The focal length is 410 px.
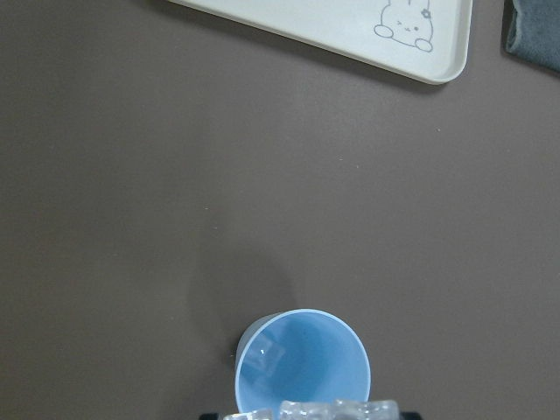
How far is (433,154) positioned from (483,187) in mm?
56

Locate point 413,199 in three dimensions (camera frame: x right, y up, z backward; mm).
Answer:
(114, 12, -350)

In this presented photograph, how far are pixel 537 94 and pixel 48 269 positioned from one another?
0.46 m

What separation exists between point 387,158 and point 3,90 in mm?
299

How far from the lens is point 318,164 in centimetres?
33.5

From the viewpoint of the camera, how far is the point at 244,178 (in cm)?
31.9

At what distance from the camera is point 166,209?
302mm

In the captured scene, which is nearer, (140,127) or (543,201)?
(140,127)

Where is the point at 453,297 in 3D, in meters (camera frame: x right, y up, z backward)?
(0.146, -0.072, -0.344)

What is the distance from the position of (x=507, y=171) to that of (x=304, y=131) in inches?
7.75

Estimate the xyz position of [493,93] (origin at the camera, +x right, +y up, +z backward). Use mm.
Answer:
(204, 114, -388)

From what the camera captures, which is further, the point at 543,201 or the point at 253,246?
the point at 543,201

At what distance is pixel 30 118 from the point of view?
0.951 ft

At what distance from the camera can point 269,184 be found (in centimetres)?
32.3

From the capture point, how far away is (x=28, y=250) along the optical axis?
27.6 centimetres

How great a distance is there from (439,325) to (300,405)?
0.19 m

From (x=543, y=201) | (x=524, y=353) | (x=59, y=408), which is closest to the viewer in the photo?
(x=59, y=408)

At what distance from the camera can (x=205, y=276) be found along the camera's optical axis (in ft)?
0.98

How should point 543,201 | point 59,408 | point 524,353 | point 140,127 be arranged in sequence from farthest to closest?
point 543,201, point 524,353, point 140,127, point 59,408

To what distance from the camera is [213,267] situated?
0.30 m

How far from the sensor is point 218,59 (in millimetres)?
330

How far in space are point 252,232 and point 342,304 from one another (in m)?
0.09
